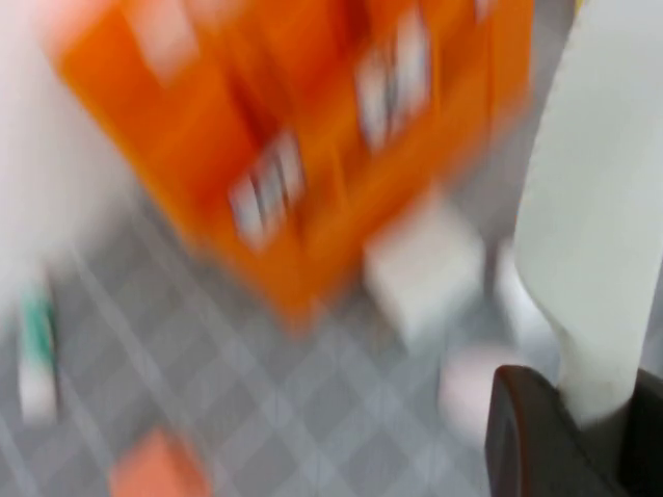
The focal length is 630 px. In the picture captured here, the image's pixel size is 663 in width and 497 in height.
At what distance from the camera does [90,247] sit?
1.597 feet

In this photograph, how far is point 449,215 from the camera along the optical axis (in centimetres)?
40.9

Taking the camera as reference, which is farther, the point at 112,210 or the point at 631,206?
the point at 112,210

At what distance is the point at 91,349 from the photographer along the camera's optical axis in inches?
17.81

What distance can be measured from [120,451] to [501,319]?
26.2 cm

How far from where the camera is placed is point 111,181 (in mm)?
476

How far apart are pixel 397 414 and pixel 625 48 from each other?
0.320m

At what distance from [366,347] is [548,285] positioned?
1.016 ft

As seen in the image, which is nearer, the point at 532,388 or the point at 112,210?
the point at 532,388

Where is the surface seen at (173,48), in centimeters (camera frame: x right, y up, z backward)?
(-10.0, 12.6, -39.8)

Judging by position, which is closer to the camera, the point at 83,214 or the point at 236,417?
the point at 236,417

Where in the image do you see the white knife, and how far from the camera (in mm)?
[597, 208], 87 mm

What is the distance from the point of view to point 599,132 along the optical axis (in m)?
0.084

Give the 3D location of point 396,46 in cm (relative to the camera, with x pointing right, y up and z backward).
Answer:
(3.5, 11.0, -34.5)

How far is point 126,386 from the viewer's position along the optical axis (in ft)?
1.424

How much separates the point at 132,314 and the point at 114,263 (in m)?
0.046

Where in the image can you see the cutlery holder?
[311, 134]

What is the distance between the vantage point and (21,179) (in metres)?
0.427

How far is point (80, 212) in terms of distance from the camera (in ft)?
1.550
